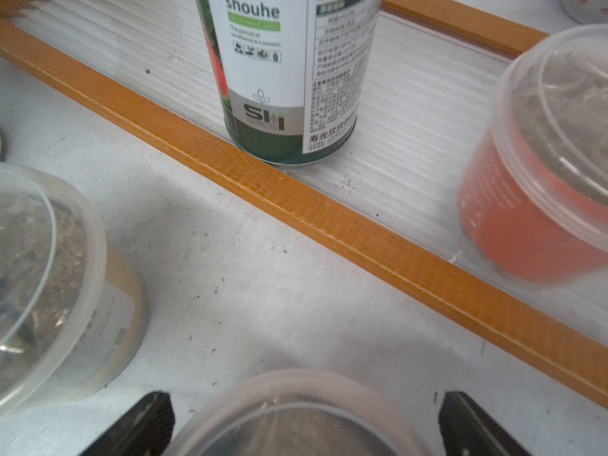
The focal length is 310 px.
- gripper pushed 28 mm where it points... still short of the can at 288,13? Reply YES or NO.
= YES
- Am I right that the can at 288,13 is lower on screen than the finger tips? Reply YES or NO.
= NO
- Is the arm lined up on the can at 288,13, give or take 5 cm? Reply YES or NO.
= NO
